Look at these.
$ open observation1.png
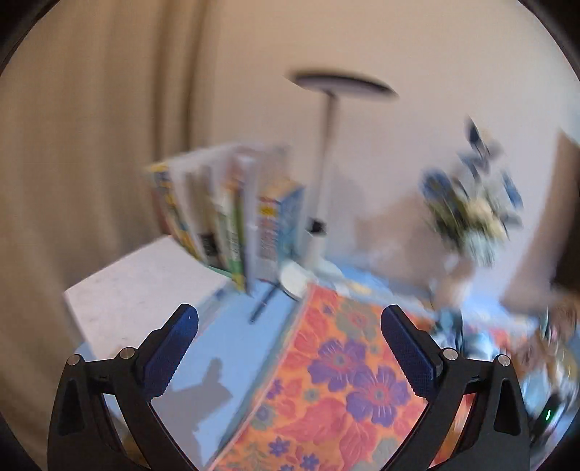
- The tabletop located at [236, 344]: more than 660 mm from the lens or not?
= No.
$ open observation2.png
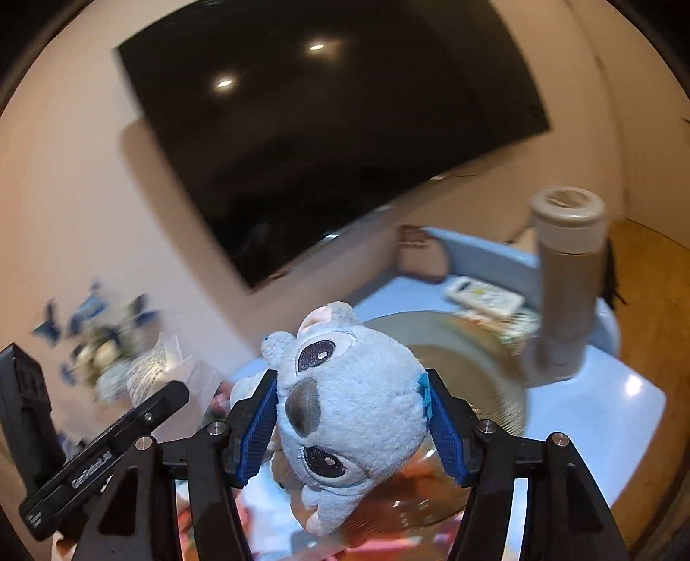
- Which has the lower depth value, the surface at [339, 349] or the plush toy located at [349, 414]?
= plush toy located at [349, 414]
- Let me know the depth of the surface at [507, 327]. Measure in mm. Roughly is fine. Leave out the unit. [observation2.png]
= 331
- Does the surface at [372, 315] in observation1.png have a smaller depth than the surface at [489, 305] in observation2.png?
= No.
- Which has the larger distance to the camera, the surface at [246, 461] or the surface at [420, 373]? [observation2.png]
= surface at [420, 373]
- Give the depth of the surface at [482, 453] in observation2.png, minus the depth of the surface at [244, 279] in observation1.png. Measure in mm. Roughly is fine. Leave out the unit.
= -407
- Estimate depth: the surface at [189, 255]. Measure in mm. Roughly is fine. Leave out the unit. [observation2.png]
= 428
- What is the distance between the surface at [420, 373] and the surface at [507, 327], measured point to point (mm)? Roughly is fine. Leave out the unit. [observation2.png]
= 291
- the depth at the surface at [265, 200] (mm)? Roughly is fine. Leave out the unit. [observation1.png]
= 431
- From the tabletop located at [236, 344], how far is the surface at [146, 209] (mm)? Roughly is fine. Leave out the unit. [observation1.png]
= 474
